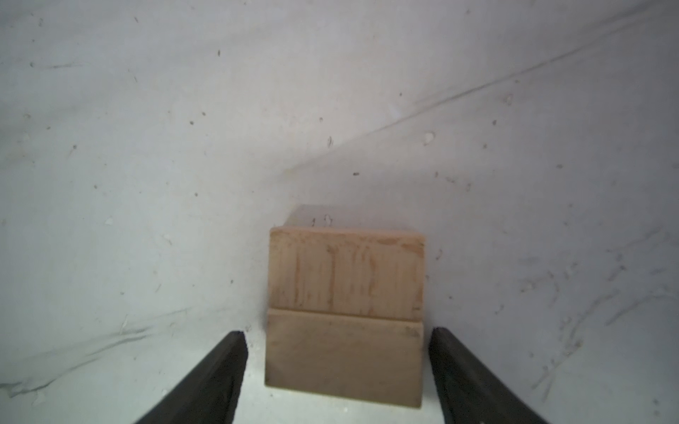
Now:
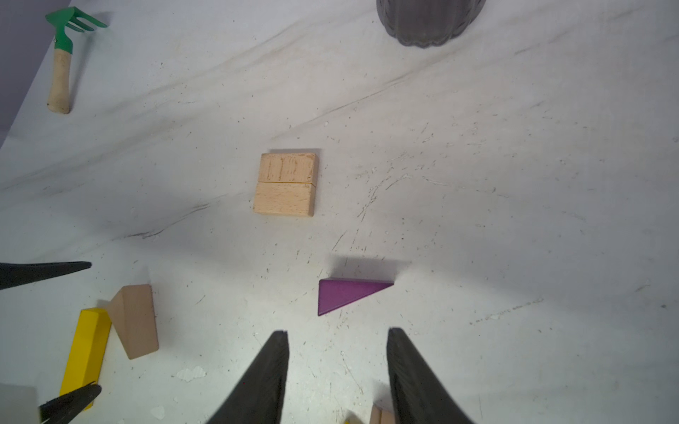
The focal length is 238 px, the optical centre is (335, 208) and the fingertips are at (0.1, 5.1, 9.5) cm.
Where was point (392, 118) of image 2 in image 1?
[616, 128]
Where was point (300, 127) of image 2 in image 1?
[357, 144]
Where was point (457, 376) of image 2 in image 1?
out of view
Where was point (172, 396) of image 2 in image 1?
out of view
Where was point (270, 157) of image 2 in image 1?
[297, 242]
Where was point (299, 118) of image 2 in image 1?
[352, 121]
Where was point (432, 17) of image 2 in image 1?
out of view
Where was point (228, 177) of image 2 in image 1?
[188, 266]
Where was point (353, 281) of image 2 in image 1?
out of view
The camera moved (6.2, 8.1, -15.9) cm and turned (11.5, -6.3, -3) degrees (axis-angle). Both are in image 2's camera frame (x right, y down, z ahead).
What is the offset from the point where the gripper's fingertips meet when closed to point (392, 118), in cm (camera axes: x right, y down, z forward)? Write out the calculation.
Match in image 1: (616, 128)
Lens distortion: small
With the camera's turn undone = (616, 128) rotated by (-11.5, 6.3, 3) degrees = (676, 187)
Parallax in x = 676 - 392 = 284 px
Pixels from centre = 676 - 335 = 341 px
Depth = (focal length * move right - pixels from centre * move ahead) / parallax = (238 * 6.2 - 341 * (-15.9)) / 284 = (1475.6 - (-5421.9)) / 284 = 6897.5 / 284 = 24.3 cm
Right of the camera: about 5.8 cm
Down from the camera: about -8.6 cm
Offset = (right, down, depth) - fingertips = (5.8, -8.6, 24.3) - (0.1, 5.1, 9.5) = (5.7, -13.7, 14.8) cm
Between the fingers? no
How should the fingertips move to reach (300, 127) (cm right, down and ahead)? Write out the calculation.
Match in image 1: (357, 144)
Lens distortion: small
With the camera's turn undone = (357, 144) rotated by (-11.5, 6.3, 3) degrees = (385, 195)
Parallax in x = 385 - 300 = 85 px
Pixels from centre = 385 - 335 = 50 px
Depth = (focal length * move right - pixels from centre * move ahead) / parallax = (238 * 6.2 - 50 * (-15.9)) / 85 = (1475.6 - (-795)) / 85 = 2270.6 / 85 = 26.7 cm
Right of the camera: about -4.0 cm
Down from the camera: about -8.5 cm
Offset = (right, down, depth) - fingertips = (-4.0, -8.5, 26.7) - (0.1, 5.1, 9.5) = (-4.1, -13.6, 17.2) cm
Between the fingers? no
